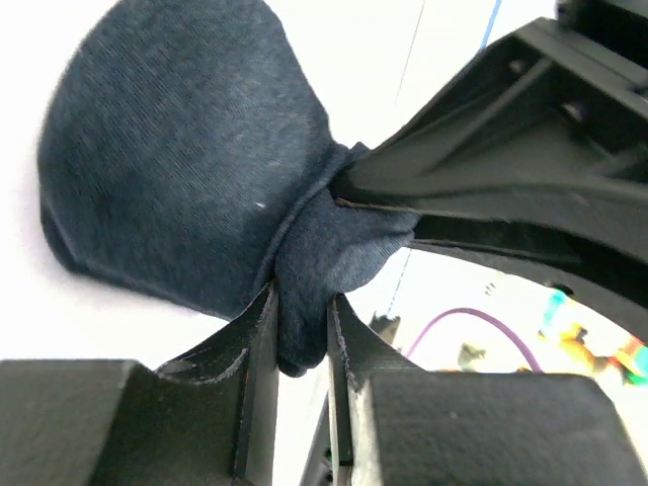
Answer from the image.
i need the depth for point (519,204)
I need it in millimetres. 104 millimetres
Which object, the navy blue sock at (172,152) or point (229,234), has more distance to the camera? point (229,234)
Depth to point (225,243), please. I need it in millimetres. 128 millimetres
What's nearer the camera in this picture, point (187,180) or point (349,342)? point (349,342)
How far does the camera sit from point (182,214) in millimetres? 115 millimetres
